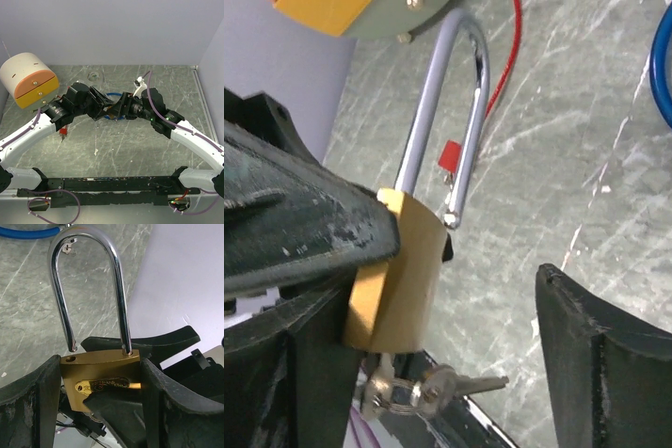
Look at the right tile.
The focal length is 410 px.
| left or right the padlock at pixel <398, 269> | left |
